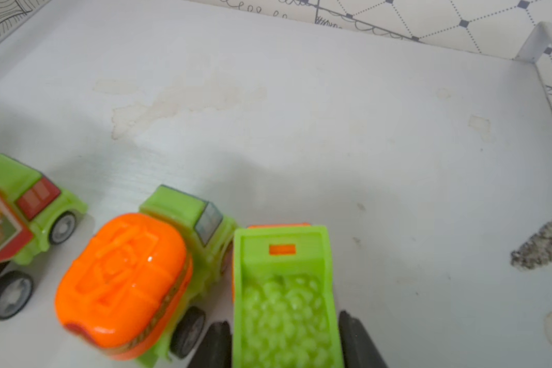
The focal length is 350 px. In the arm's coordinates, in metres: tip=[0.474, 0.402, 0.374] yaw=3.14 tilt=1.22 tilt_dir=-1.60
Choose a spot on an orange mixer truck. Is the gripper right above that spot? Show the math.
Orange mixer truck: at (121, 273)
Going straight down, the gripper lands at: (282, 339)
Error right in the picture: about -0.039 m
Error up in the picture: about 0.006 m
Picture right, in the arm's axes = (cos(yaw), sin(yaw)) = (cos(3.14), sin(3.14)) = (-1.000, 0.002)
Picture up, in the arm's axes = (-sin(yaw), cos(yaw)) = (-0.002, -1.000)
Move = error right * picture right + error up * picture up = -0.039 * (-1.000, 0.002) + 0.006 * (-0.002, -1.000) = (0.039, -0.006) m
Target = tip + move = (0.474, 0.402) + (0.039, -0.006) = (0.513, 0.396) m
Distance to move = sqrt(0.039^2 + (-0.006)^2) = 0.039 m
Lined up (within 0.02 m)? 0.039 >= 0.02, so no
